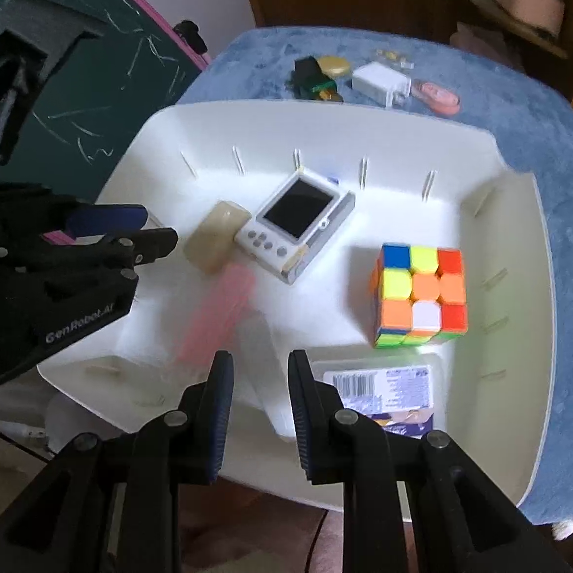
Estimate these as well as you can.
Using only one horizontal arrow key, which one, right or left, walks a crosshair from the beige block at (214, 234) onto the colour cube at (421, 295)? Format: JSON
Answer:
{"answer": "right"}
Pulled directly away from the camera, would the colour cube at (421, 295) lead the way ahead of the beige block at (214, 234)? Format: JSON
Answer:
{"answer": "no"}
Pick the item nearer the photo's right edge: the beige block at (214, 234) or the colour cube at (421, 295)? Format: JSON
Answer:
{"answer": "the colour cube"}
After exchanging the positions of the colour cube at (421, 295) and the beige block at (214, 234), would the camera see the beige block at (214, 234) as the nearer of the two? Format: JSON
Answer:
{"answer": "yes"}
